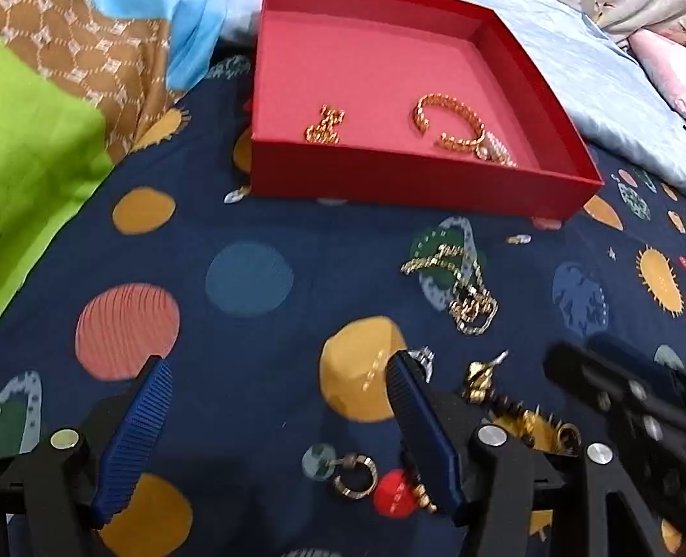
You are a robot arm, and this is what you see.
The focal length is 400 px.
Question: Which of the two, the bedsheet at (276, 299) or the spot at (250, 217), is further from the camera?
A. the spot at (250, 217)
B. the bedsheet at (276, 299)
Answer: A

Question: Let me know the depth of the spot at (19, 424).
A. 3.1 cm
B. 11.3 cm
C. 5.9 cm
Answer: B

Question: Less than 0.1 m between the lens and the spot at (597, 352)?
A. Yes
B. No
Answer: B

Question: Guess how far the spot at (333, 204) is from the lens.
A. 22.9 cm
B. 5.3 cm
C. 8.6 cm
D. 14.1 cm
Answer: A

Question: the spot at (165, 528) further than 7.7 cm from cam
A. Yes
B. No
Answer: A

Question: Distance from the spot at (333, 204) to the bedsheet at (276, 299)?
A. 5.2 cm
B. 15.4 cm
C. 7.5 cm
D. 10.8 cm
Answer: C

